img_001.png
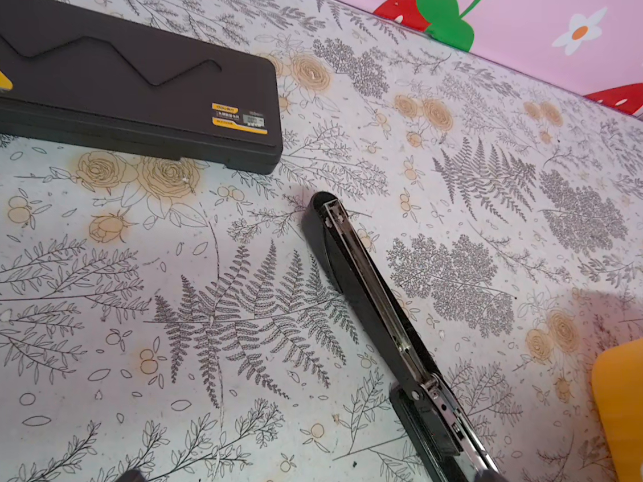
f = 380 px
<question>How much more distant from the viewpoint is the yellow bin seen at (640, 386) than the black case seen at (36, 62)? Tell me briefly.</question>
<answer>by 6.4 cm</answer>
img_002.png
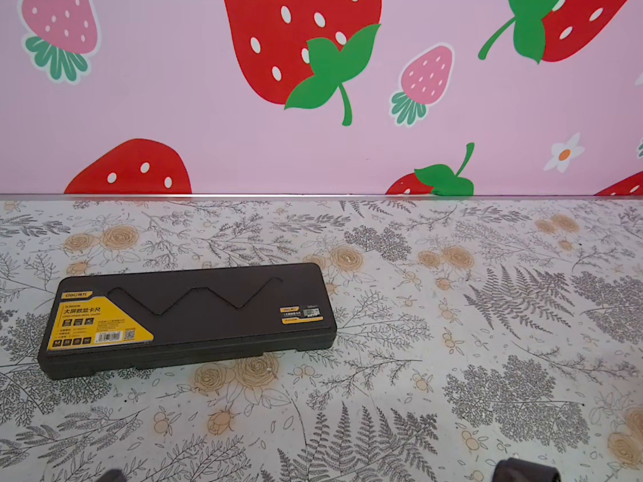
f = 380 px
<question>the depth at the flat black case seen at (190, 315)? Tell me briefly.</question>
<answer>Roughly 33.9 cm from the viewpoint.</answer>
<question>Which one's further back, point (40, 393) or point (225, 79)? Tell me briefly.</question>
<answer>I'd go with point (225, 79).</answer>
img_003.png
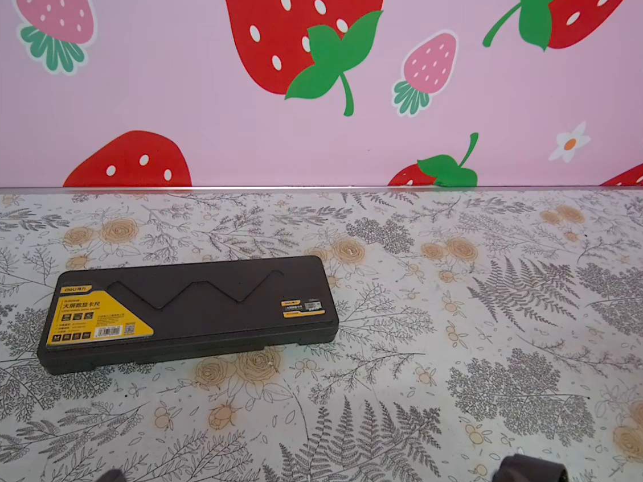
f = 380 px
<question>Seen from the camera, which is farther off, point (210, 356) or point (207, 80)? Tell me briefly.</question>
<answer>I think point (207, 80).</answer>
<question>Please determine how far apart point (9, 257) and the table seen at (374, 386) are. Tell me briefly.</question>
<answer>38.2 cm or so.</answer>
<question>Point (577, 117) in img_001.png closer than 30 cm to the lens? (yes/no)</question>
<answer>no</answer>
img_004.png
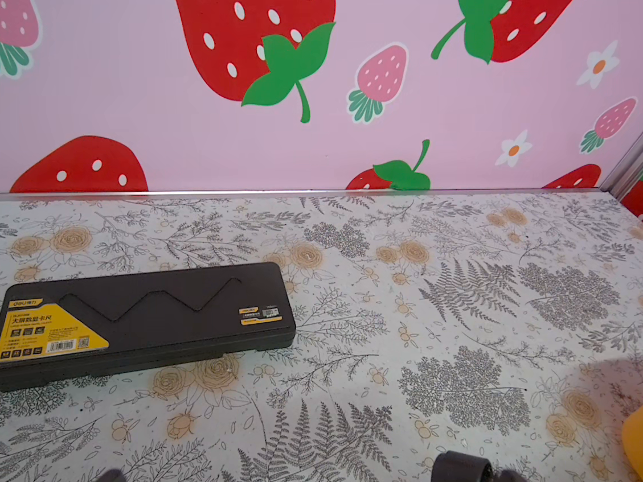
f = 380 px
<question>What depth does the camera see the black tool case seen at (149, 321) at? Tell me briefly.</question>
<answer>Around 33.5 cm.</answer>
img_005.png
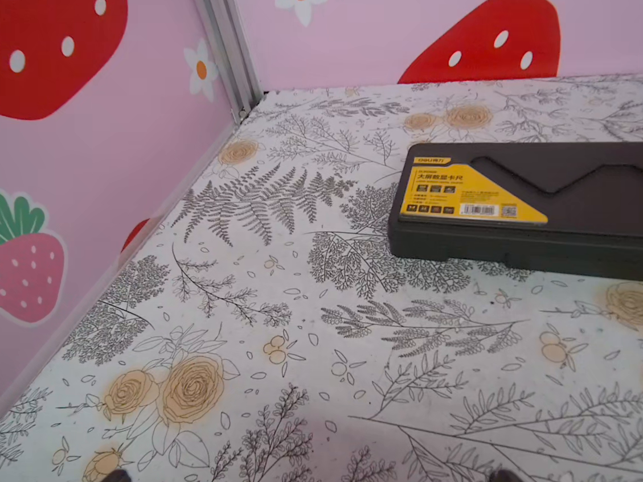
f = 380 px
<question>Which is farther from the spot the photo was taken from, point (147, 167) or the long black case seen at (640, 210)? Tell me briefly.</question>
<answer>It's point (147, 167).</answer>
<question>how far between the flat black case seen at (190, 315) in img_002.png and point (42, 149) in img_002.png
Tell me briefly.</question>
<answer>Somewhere around 29.5 cm.</answer>
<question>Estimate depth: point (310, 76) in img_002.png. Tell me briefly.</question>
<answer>It's roughly 47.5 cm from the lens.</answer>
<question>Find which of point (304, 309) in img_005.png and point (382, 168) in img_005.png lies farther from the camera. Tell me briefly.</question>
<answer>The more distant is point (382, 168) in img_005.png.</answer>
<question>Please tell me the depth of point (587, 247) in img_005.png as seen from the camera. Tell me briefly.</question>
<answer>20.2 cm.</answer>
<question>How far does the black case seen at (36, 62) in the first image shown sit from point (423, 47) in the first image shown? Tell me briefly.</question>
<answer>The distance is about 38.9 cm.</answer>
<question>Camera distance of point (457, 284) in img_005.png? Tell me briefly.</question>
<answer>It's 22.6 cm away.</answer>
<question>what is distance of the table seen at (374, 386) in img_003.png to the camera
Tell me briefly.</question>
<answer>About 33.3 cm from the camera.</answer>
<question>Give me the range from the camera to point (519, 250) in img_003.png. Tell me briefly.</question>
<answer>It's 50.0 cm away.</answer>
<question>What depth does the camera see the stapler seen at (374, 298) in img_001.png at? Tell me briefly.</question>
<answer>Around 25.8 cm.</answer>
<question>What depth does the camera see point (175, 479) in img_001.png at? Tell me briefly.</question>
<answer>19.1 cm or so.</answer>
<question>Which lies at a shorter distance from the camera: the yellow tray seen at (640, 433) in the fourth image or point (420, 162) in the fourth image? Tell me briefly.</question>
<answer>Should be the yellow tray seen at (640, 433) in the fourth image.</answer>
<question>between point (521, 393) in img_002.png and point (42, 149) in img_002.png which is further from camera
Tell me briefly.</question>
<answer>Point (42, 149) in img_002.png, I'd say.</answer>
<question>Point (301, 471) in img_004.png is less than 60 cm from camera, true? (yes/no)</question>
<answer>yes</answer>
